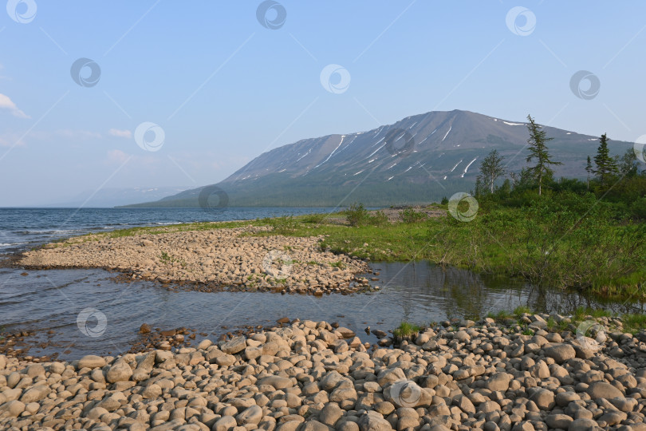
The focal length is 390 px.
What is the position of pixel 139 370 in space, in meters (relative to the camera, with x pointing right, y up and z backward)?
(-3.69, -3.11, -7.74)

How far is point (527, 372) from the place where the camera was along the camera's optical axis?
7113 mm

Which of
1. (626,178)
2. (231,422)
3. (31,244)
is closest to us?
(231,422)

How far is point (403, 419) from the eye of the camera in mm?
5809

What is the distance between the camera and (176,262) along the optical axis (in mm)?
20391

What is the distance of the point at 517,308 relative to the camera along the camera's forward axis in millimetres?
11508

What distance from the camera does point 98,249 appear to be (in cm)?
2622

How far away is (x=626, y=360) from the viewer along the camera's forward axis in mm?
7875

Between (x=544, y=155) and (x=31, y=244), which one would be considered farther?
(x=544, y=155)

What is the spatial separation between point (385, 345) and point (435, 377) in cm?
319

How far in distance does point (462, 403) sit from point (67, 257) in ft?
83.6

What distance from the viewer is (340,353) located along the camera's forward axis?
883cm

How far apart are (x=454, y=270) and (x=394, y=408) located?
588 inches

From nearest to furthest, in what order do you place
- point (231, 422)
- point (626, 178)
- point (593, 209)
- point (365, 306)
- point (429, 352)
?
point (231, 422) → point (429, 352) → point (365, 306) → point (593, 209) → point (626, 178)

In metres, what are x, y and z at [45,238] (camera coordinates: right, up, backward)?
(-28.73, -2.36, -40.00)

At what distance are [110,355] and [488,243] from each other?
19.9 m

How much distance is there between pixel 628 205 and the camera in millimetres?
35812

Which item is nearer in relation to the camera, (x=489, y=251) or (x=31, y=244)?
(x=489, y=251)

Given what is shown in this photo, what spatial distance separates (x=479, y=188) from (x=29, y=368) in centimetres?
8129

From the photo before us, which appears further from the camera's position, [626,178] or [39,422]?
[626,178]

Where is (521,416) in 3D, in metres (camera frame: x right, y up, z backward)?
(3.07, -3.11, -5.98)

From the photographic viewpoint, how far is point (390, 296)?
48.4 feet

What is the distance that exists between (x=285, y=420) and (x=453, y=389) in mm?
3057
